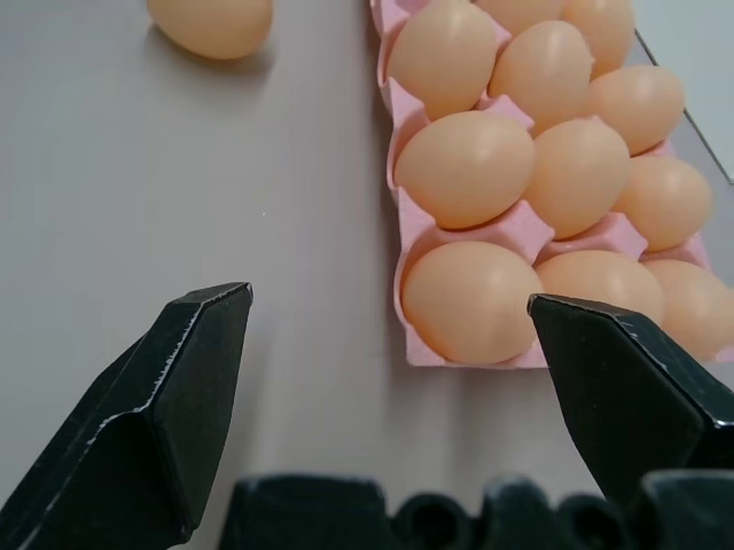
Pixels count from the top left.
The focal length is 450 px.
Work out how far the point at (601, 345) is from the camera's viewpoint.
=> 74 mm
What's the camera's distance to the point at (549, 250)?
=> 170 mm
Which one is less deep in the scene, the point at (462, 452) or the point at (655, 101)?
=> the point at (462, 452)
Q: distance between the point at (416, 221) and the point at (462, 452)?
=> 78 mm
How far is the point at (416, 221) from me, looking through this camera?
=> 149 mm
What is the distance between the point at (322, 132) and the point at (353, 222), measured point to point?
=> 44 mm
